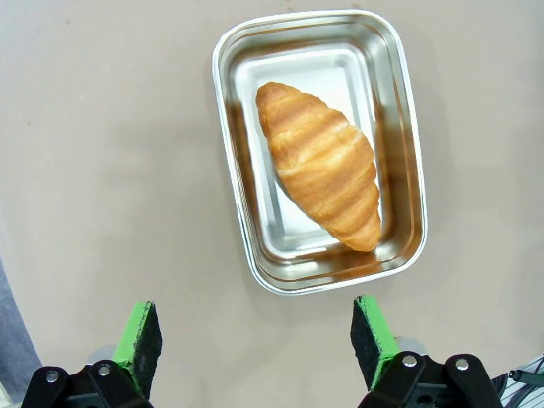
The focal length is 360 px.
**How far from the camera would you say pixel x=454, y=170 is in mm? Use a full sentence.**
Pixel x=454, y=170 is at a depth of 290mm.

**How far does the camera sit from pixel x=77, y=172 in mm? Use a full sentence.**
The depth of pixel x=77, y=172 is 278mm.

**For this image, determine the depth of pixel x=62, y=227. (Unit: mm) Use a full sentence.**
From where the picture was taken, pixel x=62, y=227 is about 286mm away.

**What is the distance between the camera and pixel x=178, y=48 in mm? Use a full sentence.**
The range from the camera to pixel x=178, y=48 is 265mm.

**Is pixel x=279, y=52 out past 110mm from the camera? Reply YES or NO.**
YES

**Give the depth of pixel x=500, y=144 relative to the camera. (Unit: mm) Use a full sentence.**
The estimated depth of pixel x=500, y=144 from the camera is 288mm.

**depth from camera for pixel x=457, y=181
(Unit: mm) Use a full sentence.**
The distance from the camera to pixel x=457, y=181 is 292mm.

